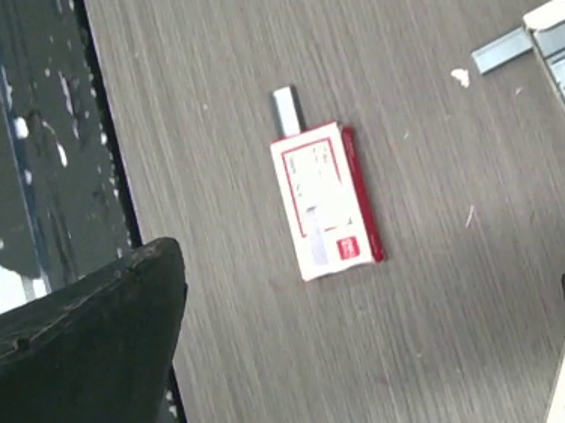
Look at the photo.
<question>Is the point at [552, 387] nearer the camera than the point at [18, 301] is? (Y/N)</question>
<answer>Y</answer>
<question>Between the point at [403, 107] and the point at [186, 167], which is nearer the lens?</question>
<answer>the point at [403, 107]</answer>
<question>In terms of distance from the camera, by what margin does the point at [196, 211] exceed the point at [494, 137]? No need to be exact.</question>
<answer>7 cm</answer>
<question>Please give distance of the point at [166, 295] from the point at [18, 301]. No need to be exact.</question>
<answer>29 cm</answer>
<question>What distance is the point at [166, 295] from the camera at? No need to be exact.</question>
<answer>14 cm</answer>
